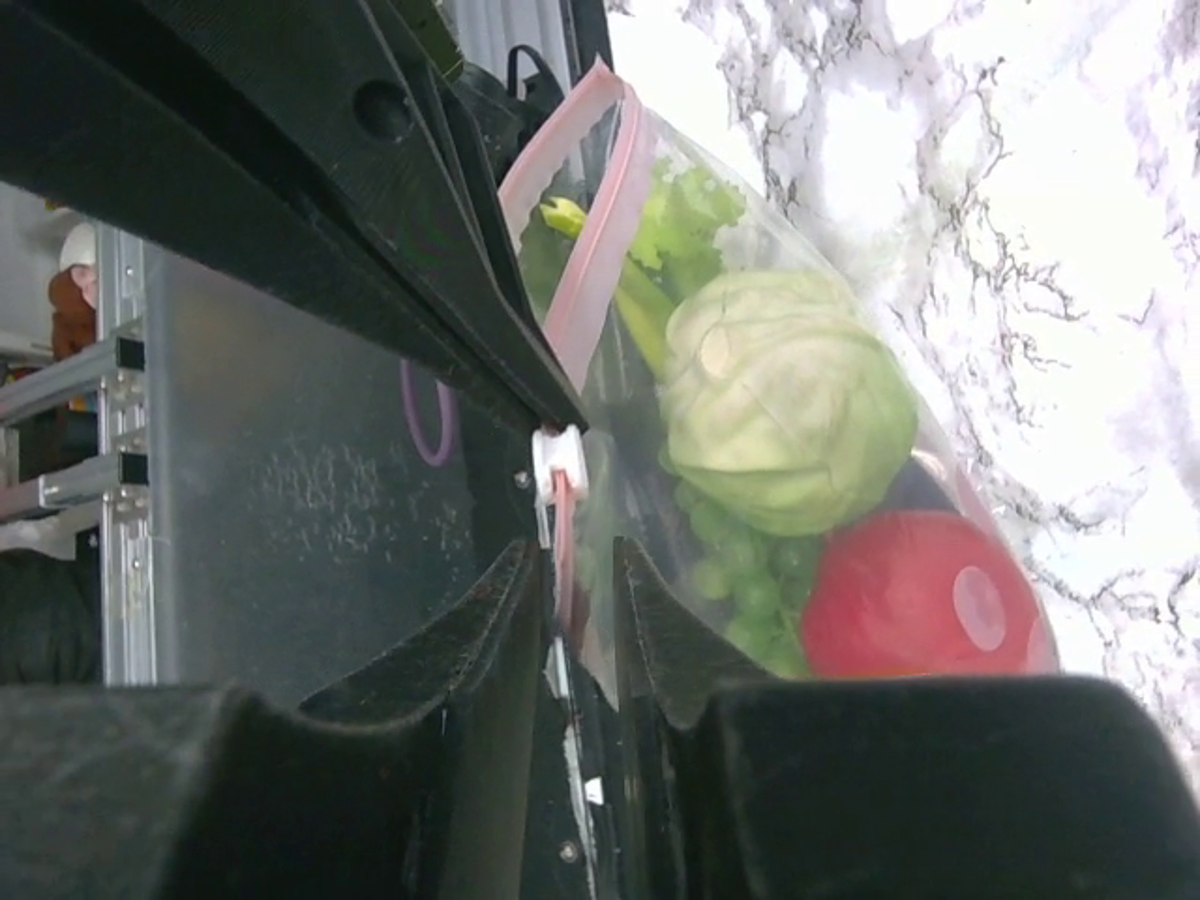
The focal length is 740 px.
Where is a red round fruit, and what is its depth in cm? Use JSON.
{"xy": [919, 595], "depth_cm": 22.9}
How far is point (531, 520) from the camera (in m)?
0.498
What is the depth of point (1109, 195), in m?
0.359
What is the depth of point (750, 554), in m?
0.256
